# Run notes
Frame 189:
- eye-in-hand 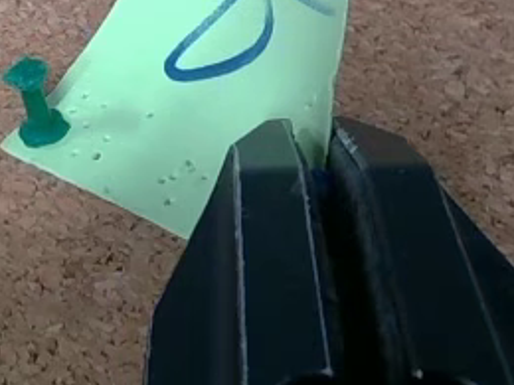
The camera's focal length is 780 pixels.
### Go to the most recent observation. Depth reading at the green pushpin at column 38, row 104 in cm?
11.1cm.

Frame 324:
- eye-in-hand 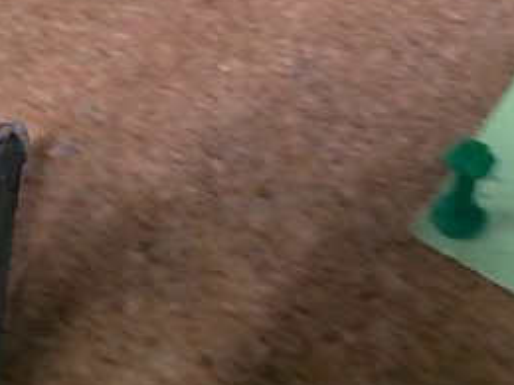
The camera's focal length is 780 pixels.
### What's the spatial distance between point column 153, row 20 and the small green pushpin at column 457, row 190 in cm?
~5.9cm

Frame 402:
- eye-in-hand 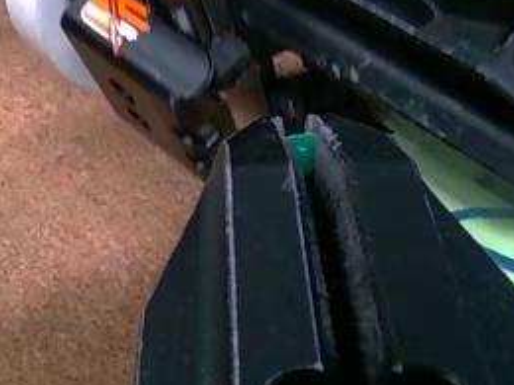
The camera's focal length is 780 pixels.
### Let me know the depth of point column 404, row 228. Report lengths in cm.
Estimated at 7.1cm.

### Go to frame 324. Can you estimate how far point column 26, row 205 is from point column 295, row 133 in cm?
The distance is about 4.0cm.

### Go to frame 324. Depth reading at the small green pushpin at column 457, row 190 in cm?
About 10.6cm from the camera.

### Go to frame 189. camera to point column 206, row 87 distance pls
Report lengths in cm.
11.8cm.

